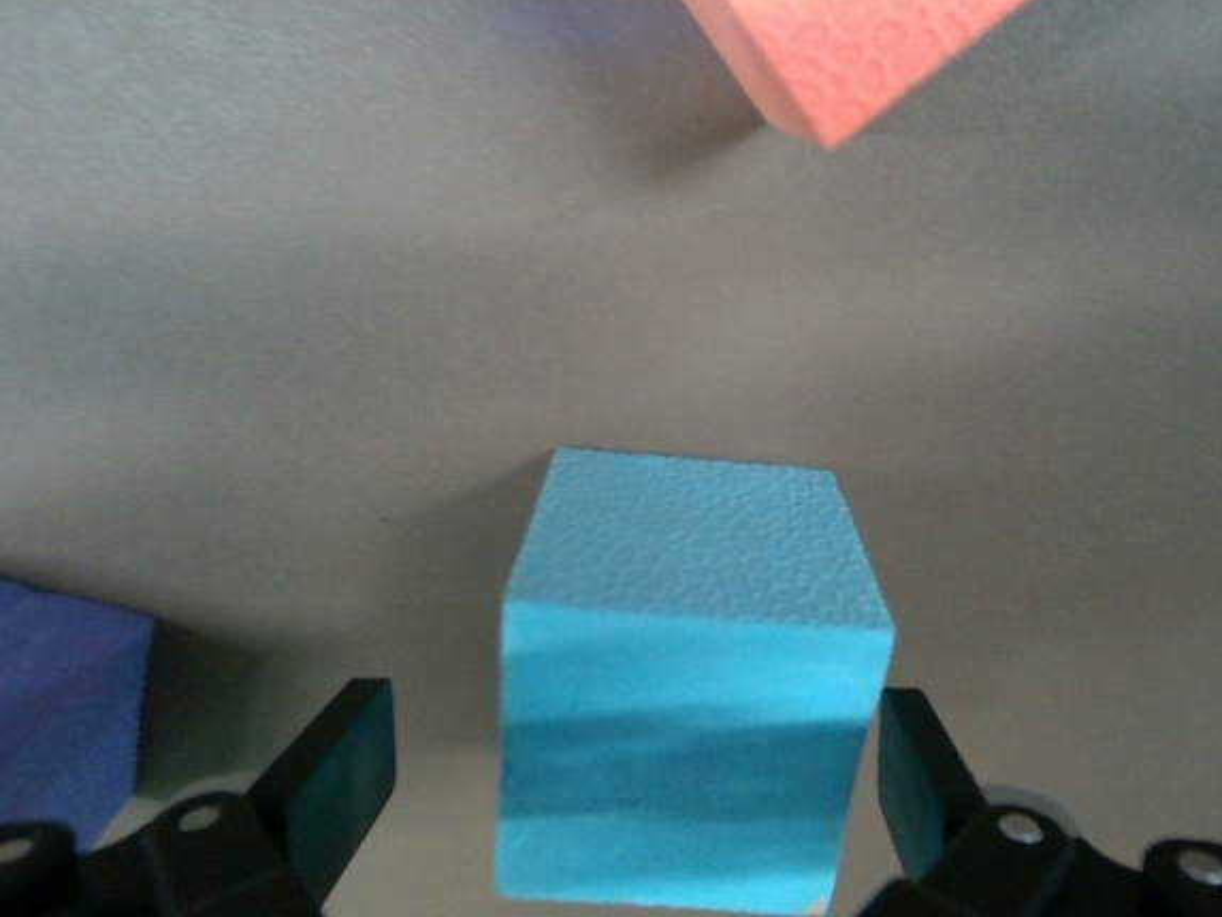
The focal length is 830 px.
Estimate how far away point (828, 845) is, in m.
0.13
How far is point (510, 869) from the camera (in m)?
0.14
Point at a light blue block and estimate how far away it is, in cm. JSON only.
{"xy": [698, 634], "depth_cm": 12.0}
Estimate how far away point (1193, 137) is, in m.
0.15
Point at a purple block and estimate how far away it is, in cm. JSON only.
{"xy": [73, 655], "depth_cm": 17.1}
